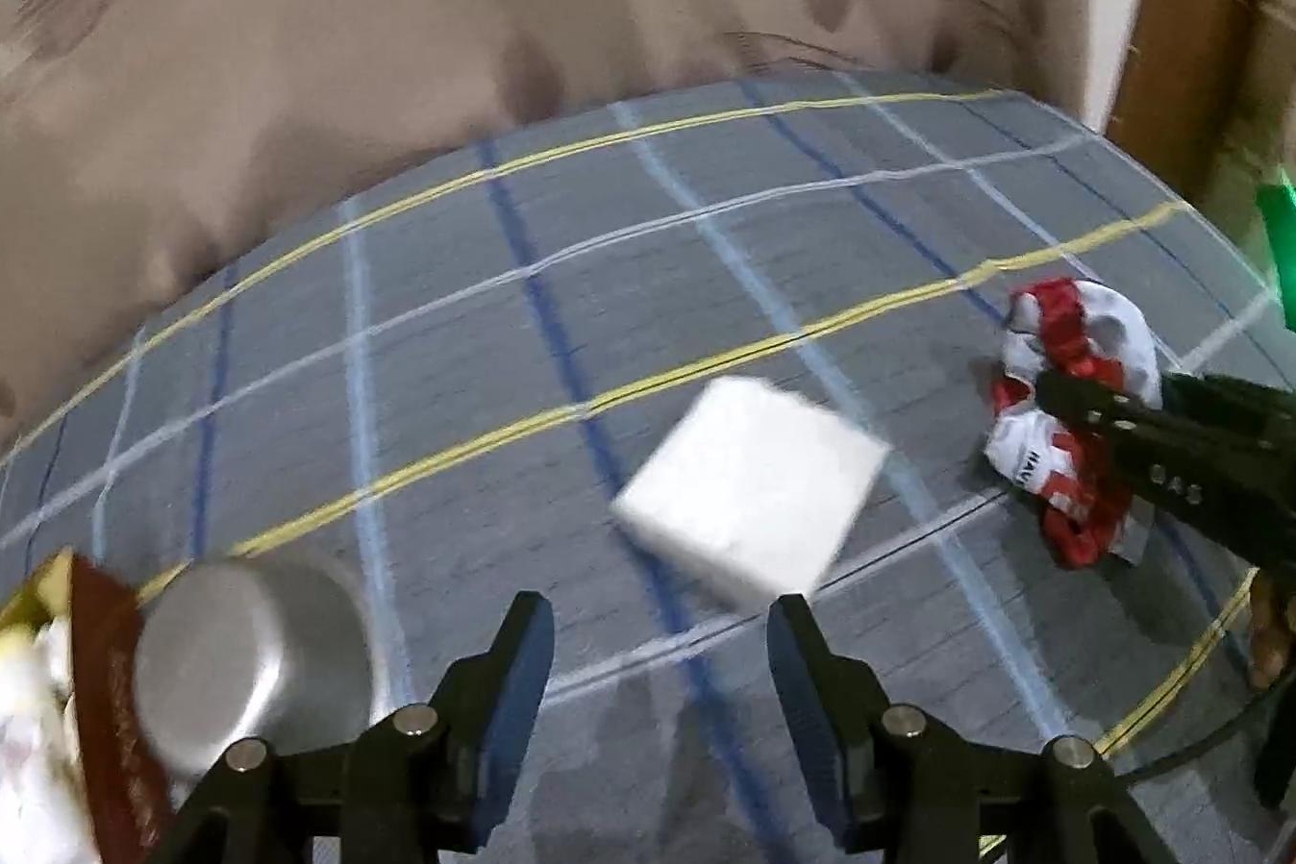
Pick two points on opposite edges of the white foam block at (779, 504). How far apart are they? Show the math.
True size ≈ 6.9 cm
Edges: (669, 432), (841, 545)
Apparent size = √((841 - 669)² + (545 - 432)²) = 206 px
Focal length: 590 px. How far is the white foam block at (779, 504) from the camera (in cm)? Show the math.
Depth = focal length · true size / apparent size = 590 · 6.9 / 206 = 19.8 cm
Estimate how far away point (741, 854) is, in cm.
14.4
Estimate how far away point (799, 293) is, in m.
0.28
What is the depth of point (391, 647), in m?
0.19
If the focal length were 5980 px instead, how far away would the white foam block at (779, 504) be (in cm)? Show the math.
Depth = focal length · true size / apparent size = 5980 · 6.9 / 206 = 200.3 cm
